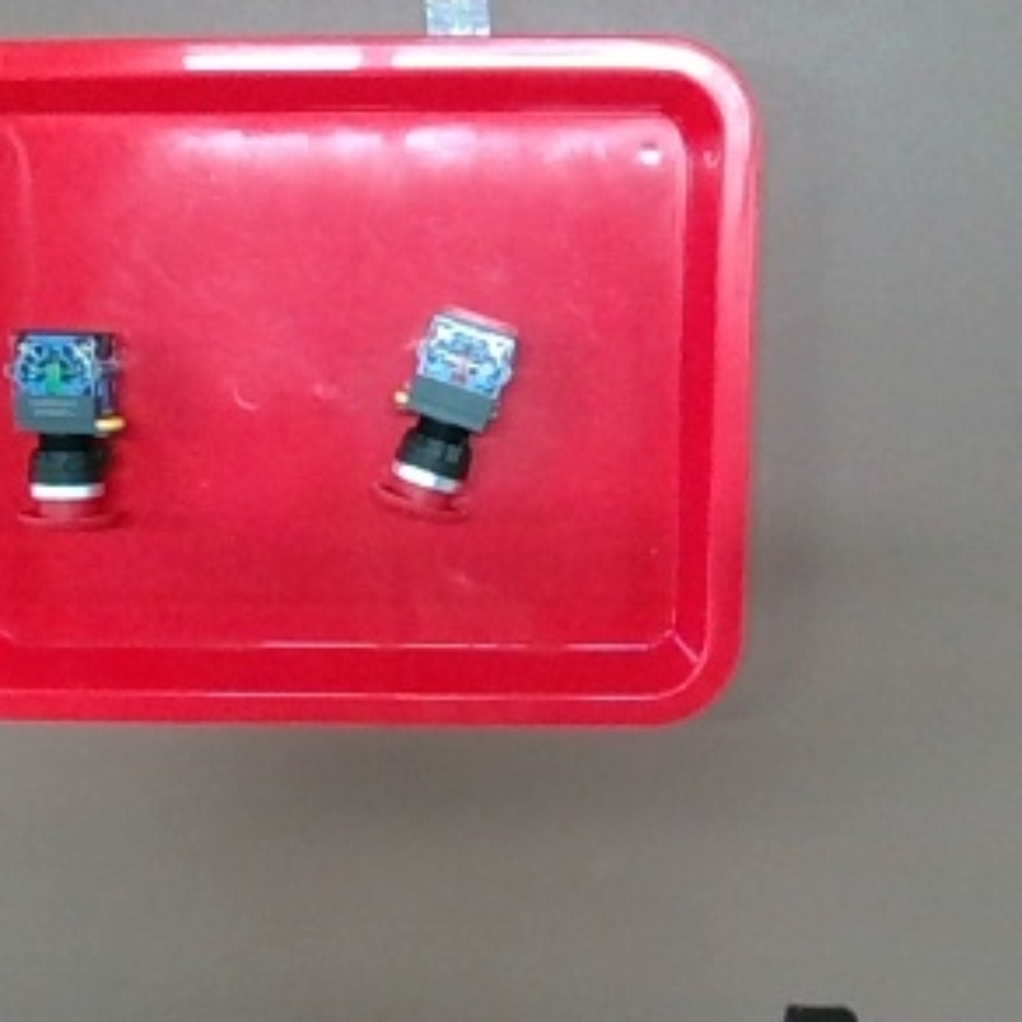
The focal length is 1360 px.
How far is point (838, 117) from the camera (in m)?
0.522
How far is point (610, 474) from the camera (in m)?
0.550
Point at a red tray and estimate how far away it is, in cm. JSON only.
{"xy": [264, 211], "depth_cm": 53.2}
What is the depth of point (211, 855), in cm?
58.5
